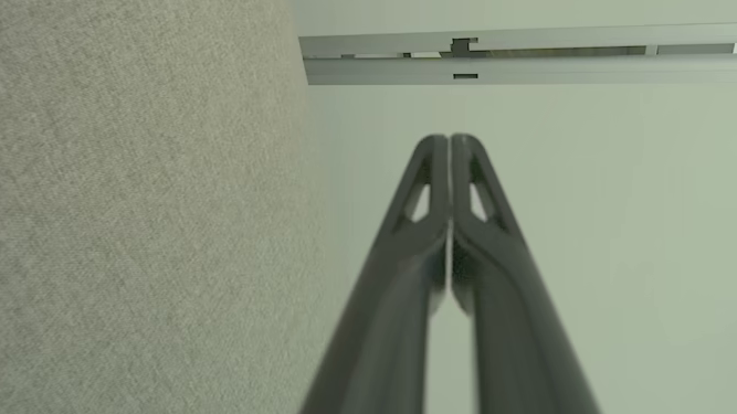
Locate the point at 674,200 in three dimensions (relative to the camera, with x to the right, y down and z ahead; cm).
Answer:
(47.2, -0.7, 78.0)

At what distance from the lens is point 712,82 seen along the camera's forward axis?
66.1cm

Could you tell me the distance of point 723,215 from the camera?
0.781m

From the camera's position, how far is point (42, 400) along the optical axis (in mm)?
206

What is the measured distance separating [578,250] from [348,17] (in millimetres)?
524

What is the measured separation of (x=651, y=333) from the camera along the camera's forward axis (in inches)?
37.54

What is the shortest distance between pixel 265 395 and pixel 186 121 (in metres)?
0.192

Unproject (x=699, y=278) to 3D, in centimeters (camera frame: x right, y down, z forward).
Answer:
(55.7, 12.4, 86.2)

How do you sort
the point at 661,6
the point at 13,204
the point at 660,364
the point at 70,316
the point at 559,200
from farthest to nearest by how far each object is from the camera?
the point at 660,364 > the point at 559,200 > the point at 661,6 > the point at 70,316 > the point at 13,204

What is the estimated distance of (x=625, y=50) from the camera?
0.676 m

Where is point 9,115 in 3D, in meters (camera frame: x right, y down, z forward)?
(-0.114, -0.030, 0.180)

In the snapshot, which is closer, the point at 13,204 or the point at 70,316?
the point at 13,204

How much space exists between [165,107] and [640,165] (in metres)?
0.704

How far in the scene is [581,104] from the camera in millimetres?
716

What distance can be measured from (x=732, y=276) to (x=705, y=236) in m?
0.105

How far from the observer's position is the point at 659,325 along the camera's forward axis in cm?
93.8

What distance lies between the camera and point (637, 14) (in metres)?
0.628

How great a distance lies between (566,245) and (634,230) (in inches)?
4.35

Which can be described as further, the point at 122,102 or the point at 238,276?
the point at 238,276

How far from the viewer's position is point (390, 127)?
0.798 meters

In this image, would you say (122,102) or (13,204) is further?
(122,102)

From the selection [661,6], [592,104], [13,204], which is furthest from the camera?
[592,104]

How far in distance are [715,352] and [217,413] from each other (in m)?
0.975
